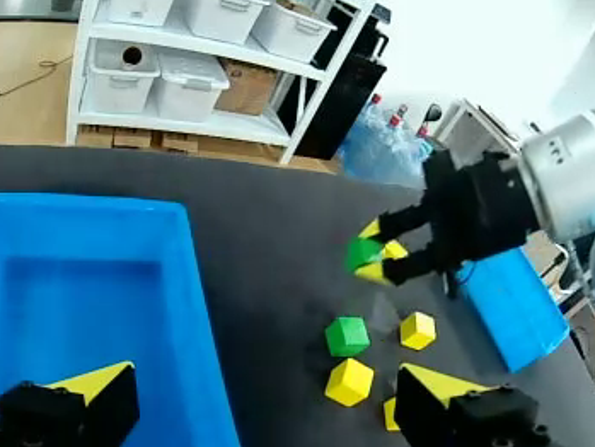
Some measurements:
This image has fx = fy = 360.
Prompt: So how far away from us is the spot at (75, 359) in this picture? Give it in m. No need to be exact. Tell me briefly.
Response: 0.22 m.

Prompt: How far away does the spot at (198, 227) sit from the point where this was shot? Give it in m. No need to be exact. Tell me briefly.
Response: Roughly 0.38 m.

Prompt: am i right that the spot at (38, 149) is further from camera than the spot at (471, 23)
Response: no

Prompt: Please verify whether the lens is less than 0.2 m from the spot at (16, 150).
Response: no

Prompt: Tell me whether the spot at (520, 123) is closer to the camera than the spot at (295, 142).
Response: no

